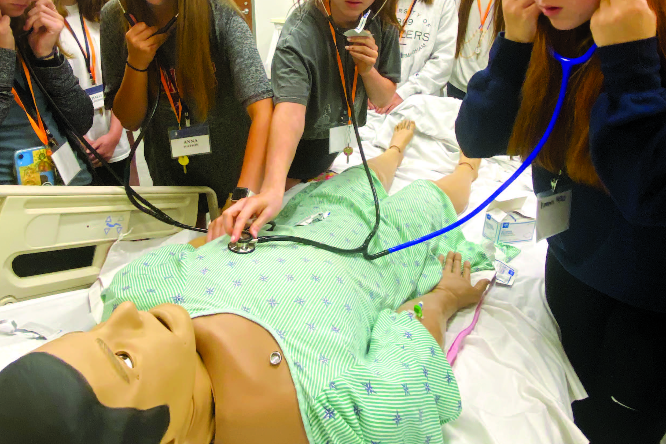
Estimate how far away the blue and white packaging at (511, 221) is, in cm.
155.0
